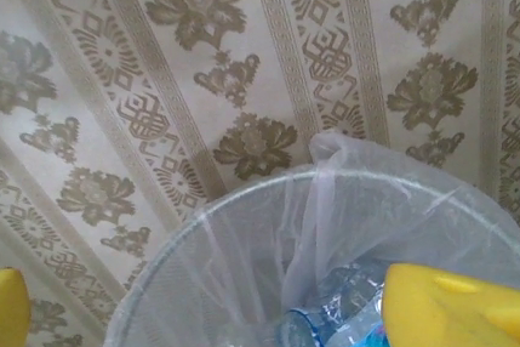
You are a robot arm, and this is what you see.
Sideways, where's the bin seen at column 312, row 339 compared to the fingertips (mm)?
93 millimetres to the right
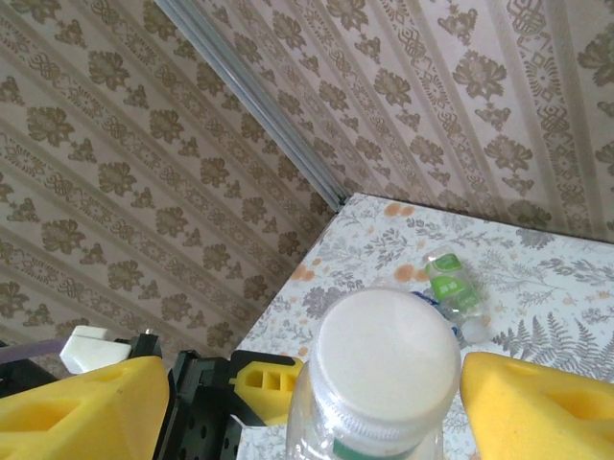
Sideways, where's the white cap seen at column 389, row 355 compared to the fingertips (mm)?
17 millimetres to the right
